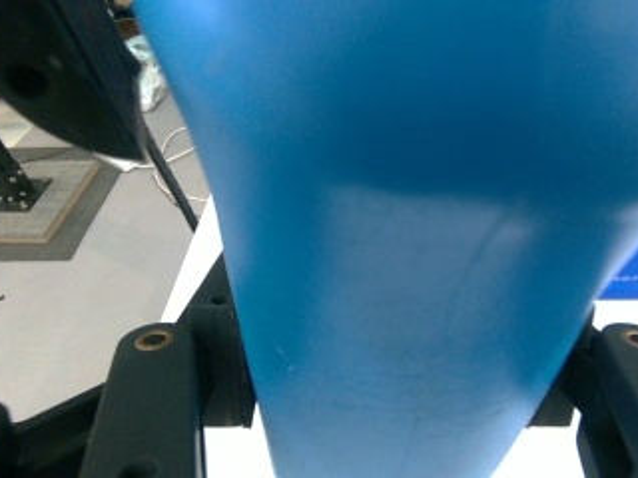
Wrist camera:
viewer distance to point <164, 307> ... 129.3 cm.
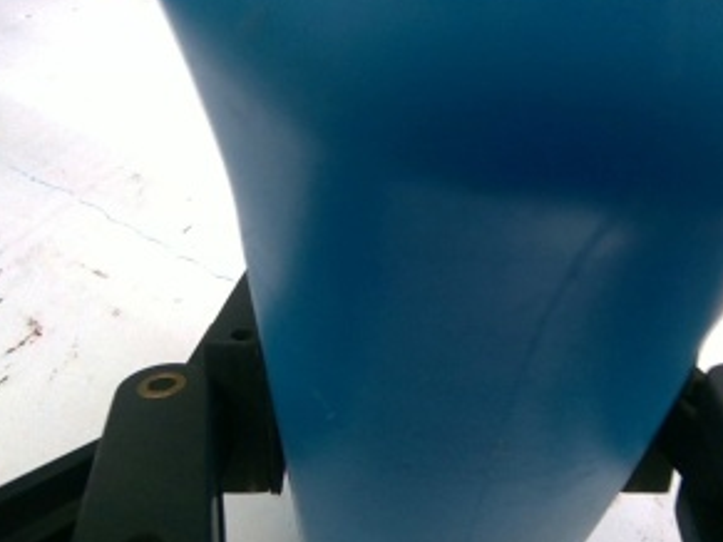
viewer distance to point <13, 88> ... 31.3 cm.
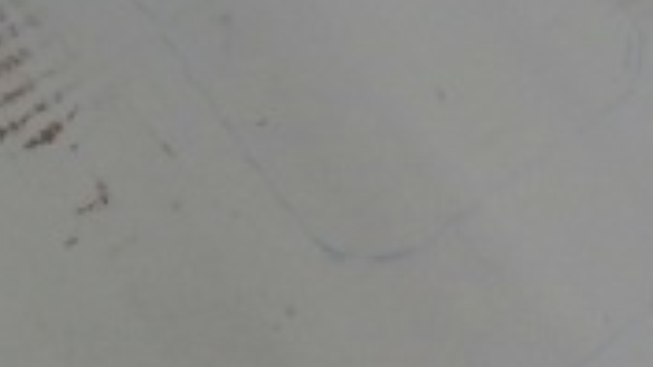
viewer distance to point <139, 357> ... 28.5 cm.
